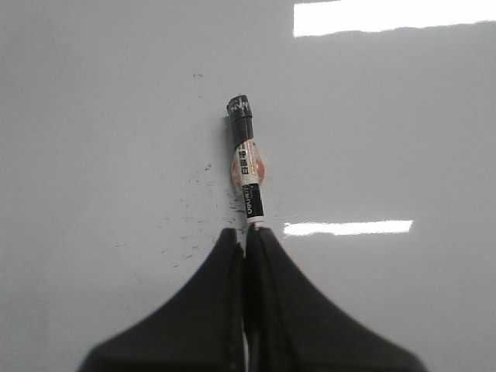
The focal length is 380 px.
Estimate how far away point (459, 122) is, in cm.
35.2
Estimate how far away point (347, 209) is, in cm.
33.8
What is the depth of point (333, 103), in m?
0.36
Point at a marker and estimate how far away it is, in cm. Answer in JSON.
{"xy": [246, 170], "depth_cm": 30.0}
